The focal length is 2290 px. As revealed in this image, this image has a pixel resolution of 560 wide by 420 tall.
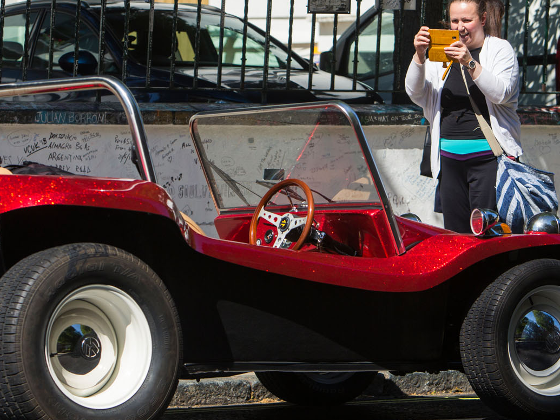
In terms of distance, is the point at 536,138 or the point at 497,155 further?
the point at 536,138

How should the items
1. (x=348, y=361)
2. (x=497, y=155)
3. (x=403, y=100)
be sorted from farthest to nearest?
(x=403, y=100), (x=497, y=155), (x=348, y=361)

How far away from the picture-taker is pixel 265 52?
1675 cm

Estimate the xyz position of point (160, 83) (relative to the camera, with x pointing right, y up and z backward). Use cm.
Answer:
(-90, 95, -1719)

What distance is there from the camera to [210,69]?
59.9ft

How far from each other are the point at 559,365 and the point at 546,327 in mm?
178

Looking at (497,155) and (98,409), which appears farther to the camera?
(497,155)

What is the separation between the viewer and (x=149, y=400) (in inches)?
308

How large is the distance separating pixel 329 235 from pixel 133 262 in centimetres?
188

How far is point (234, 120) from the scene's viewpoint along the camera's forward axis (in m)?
10.3

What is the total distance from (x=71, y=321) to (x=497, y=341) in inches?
80.9

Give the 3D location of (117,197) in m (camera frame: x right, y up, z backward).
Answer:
(-0.55, 0.04, -7.75)

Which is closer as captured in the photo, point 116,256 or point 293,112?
point 116,256

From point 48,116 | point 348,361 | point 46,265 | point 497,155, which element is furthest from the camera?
point 48,116

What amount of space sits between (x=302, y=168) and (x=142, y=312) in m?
2.05

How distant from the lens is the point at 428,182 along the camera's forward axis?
17.6 m

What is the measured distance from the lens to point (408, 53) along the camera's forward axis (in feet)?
59.3

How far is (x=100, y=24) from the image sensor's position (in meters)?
16.2

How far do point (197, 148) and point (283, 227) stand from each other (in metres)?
1.22

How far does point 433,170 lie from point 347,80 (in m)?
7.57

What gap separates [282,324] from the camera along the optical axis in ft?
28.4

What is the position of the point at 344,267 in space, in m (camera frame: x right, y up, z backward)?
(0.25, -0.22, -8.82)

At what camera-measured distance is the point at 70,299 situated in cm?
763
